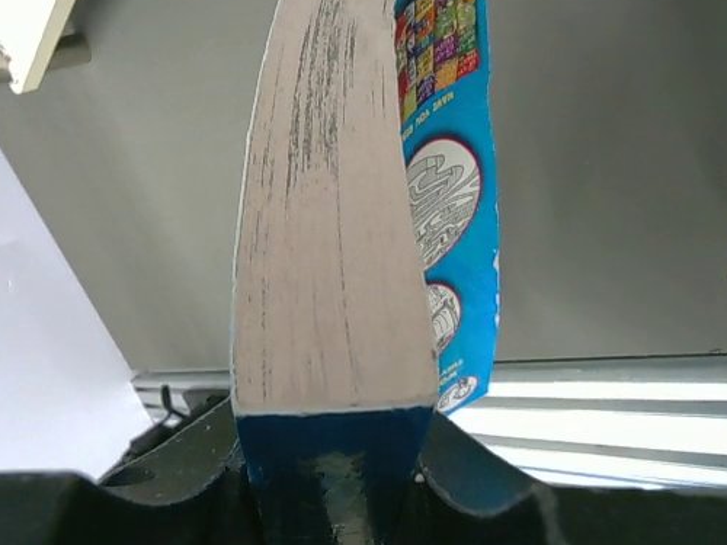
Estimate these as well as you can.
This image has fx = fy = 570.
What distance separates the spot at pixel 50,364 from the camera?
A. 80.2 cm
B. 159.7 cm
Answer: A.
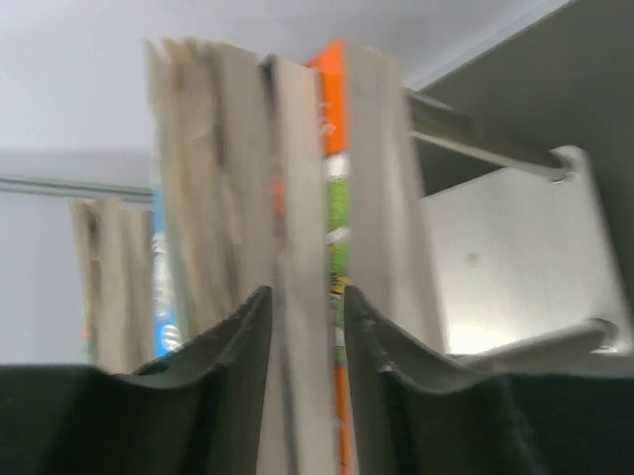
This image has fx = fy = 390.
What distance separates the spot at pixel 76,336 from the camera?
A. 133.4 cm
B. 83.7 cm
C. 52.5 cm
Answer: B.
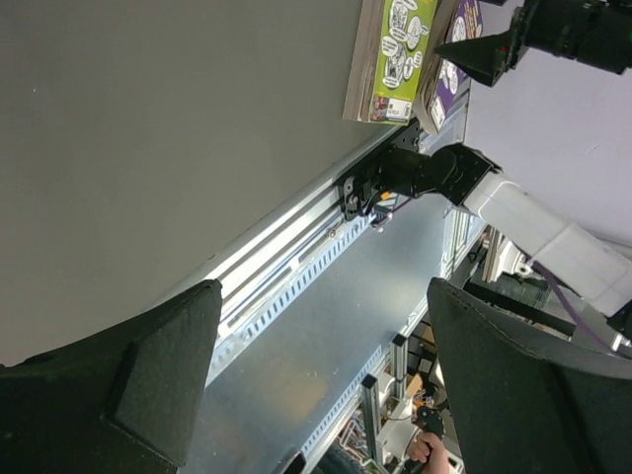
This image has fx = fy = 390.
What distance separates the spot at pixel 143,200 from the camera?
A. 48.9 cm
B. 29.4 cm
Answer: B.
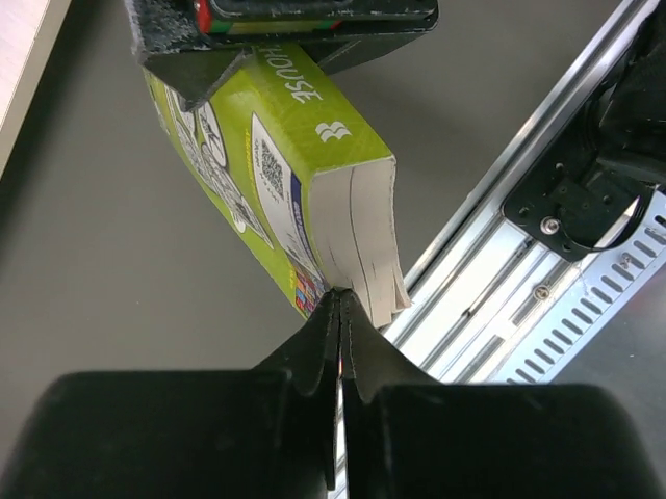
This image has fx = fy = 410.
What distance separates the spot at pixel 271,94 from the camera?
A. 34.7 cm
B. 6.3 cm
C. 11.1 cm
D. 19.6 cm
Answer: C.
